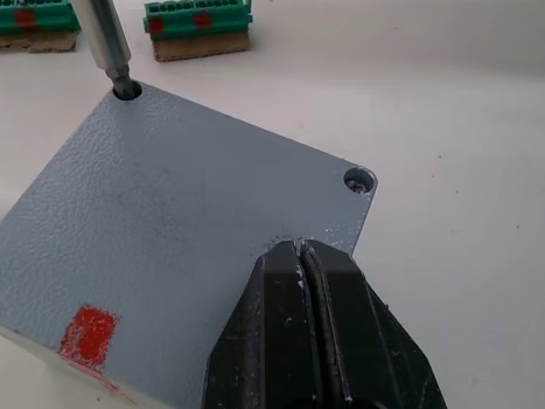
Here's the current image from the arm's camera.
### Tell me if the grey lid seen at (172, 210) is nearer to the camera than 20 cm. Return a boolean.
True

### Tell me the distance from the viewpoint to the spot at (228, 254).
Around 10.4 cm.

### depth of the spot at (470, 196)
Around 18.9 cm.

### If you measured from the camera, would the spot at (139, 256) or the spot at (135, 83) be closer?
The spot at (139, 256).

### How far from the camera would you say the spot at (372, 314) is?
Around 6.9 cm.

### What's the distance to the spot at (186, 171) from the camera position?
Around 11.4 cm.

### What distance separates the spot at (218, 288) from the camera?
Around 10.0 cm.

